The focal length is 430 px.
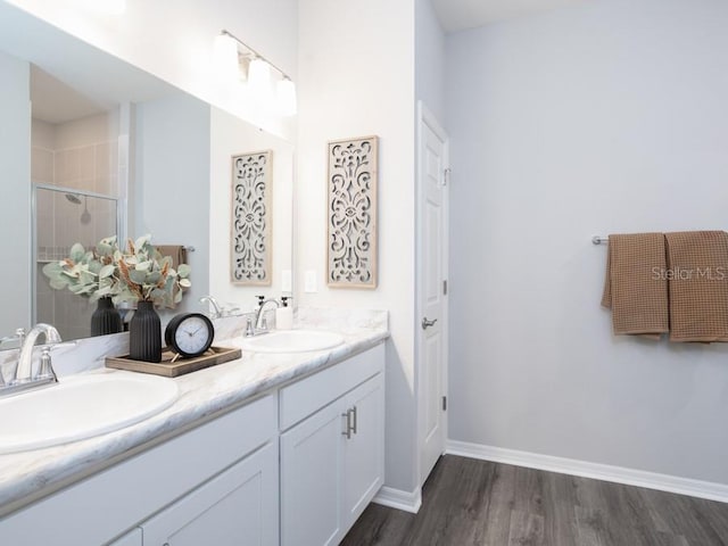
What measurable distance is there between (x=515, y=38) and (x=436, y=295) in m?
1.61

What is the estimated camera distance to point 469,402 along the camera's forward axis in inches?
104

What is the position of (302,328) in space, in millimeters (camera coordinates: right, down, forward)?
(-321, 286, 2209)

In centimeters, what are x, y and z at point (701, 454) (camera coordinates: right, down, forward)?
(174, 93, 220)

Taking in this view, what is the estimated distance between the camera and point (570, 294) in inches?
96.0

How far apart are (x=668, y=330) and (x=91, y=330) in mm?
2529

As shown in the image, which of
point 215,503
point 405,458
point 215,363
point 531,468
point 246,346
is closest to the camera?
point 215,503

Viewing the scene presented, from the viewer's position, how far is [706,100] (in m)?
2.18

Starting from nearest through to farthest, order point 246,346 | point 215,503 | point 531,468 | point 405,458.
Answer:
1. point 215,503
2. point 246,346
3. point 405,458
4. point 531,468

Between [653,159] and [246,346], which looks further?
[653,159]

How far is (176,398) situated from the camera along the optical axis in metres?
1.00

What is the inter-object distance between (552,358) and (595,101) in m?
1.47

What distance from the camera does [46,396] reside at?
1.02m

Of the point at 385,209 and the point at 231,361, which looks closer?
the point at 231,361

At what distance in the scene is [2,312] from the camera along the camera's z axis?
109 cm

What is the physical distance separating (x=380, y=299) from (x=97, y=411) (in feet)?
4.24

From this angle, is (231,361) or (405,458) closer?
(231,361)

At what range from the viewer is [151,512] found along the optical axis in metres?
0.87

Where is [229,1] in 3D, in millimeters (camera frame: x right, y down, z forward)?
(-582, -1172, 1841)

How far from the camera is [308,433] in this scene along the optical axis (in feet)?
4.73

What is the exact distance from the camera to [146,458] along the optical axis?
865 mm

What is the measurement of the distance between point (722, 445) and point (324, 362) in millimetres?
2144

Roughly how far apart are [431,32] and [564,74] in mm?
800
